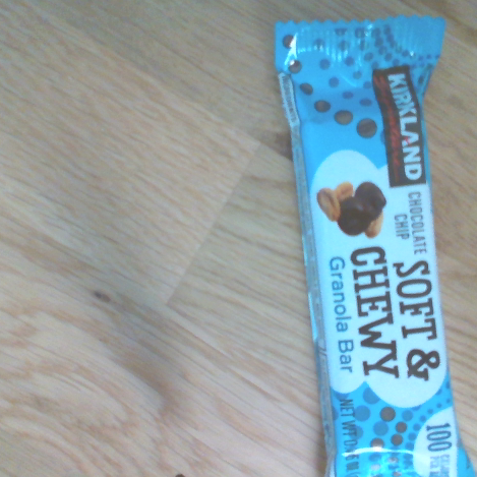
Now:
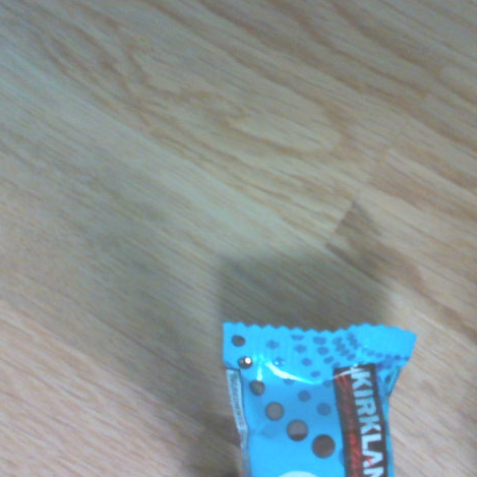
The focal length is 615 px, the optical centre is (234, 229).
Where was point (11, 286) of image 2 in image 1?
[86, 18]
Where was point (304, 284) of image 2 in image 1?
[343, 10]
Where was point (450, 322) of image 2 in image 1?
[473, 41]
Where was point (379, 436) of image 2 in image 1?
[415, 119]
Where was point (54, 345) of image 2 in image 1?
[126, 70]
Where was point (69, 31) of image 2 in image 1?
out of view
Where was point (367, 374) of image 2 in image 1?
[402, 76]
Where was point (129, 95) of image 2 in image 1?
out of view
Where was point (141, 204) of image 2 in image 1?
out of view
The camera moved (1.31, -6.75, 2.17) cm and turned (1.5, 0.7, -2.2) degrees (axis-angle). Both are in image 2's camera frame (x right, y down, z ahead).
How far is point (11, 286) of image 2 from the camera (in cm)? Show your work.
Same point in image 1: (86, 18)
Lens distortion: small
Without the rotation = (86, 18) rotated by (-1.5, -0.7, 2.2) degrees = (87, 30)
Parallax in y = 30 − 286 = -256 px
Pixels from centre = 30 − 229 = -199 px
Depth = (focal length × move down − pixels from centre × move ahead) ÷ parallax = (615 × (-6.75) − (-199) × 2.17) ÷ (-256) = (-4151.25 − (-431.83)) ÷ (-256) = -3719.42 ÷ (-256) = 14.5 cm
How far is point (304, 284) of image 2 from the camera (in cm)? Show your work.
Same point in image 1: (343, 10)
Lens distortion: small
Without the rotation = (343, 10) rotated by (-1.5, -0.7, 2.2) degrees = (342, 33)
Parallax in y = 33 − 284 = -251 px
Pixels from centre = 33 − 229 = -196 px
Depth = (focal length × move down − pixels from centre × move ahead) ÷ parallax = (615 × (-6.75) − (-196) × 2.17) ÷ (-251) = (-4151.25 − (-425.32)) ÷ (-251) = -3725.93 ÷ (-251) = 14.8 cm
